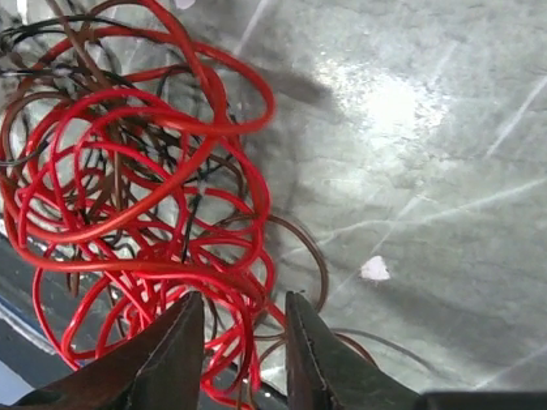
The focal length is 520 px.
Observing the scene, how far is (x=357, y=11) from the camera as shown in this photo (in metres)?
0.14

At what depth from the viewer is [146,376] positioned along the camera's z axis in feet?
0.27

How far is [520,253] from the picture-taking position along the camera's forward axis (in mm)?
137

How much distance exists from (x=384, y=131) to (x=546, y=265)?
56 millimetres

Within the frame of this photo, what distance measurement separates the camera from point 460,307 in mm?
151

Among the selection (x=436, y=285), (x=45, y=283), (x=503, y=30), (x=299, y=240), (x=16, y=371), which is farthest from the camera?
(x=16, y=371)

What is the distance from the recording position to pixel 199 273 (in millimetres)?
151

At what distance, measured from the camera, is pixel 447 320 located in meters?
0.15

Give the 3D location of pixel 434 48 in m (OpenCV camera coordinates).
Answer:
(0.041, -0.039, 0.133)

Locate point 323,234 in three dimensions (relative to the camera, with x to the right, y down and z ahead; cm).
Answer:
(1.6, 1.0, 16.9)

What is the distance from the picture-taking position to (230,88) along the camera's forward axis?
0.559 ft

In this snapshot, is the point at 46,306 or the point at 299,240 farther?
the point at 46,306

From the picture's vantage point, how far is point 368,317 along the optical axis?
6.67 inches

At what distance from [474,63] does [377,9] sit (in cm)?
2.9

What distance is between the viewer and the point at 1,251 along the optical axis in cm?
29.2

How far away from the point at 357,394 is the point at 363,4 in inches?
4.12

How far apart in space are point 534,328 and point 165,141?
0.13 metres

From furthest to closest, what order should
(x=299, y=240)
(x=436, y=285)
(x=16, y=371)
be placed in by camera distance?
(x=16, y=371) > (x=299, y=240) > (x=436, y=285)

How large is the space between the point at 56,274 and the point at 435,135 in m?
0.21

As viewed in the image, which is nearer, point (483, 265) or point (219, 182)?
point (483, 265)

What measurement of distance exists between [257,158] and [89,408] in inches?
4.67

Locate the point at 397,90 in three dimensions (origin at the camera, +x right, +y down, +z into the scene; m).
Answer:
(0.033, -0.031, 0.141)

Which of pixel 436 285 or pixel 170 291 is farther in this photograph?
pixel 170 291
